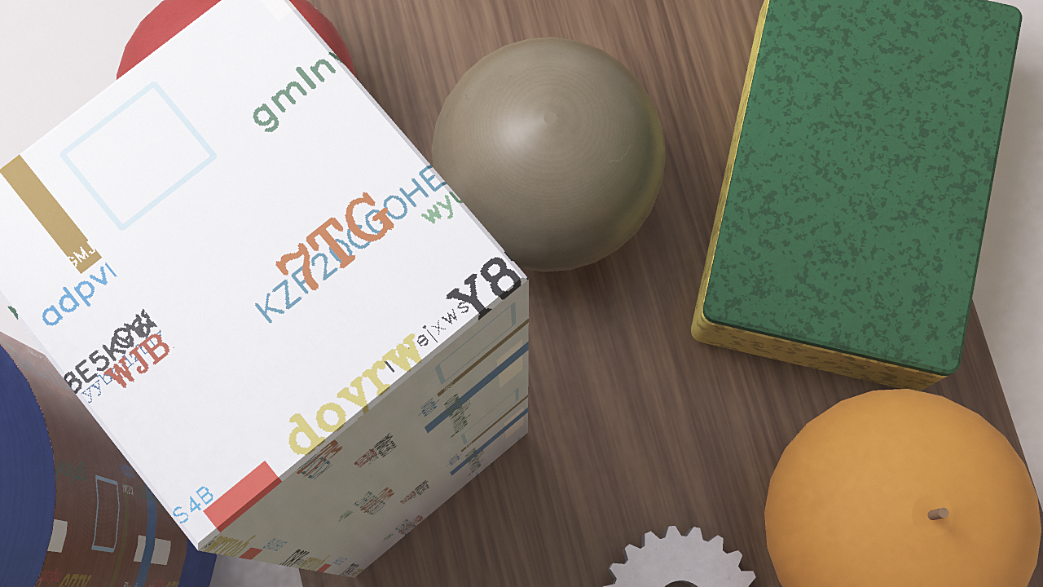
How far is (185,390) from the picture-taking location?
0.233m

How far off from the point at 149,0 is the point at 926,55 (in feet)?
0.787

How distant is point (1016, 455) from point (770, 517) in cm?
6.7

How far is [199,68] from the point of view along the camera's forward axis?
244mm

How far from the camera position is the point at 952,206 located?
1.376 ft

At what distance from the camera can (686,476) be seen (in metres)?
0.442

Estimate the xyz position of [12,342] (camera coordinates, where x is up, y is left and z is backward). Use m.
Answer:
(-0.010, 0.107, -0.313)

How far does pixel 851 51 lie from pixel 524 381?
0.158 metres

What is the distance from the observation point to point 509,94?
39.9 centimetres

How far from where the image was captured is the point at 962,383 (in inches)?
17.61

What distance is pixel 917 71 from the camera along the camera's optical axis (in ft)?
1.404

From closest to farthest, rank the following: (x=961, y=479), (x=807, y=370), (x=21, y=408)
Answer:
1. (x=21, y=408)
2. (x=961, y=479)
3. (x=807, y=370)

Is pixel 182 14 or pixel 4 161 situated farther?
pixel 4 161

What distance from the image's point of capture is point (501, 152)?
0.397m

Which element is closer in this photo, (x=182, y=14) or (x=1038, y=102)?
(x=182, y=14)

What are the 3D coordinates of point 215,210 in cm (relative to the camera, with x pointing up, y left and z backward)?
(1.3, 4.9, -23.9)

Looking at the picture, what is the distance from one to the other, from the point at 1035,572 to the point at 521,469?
153 mm
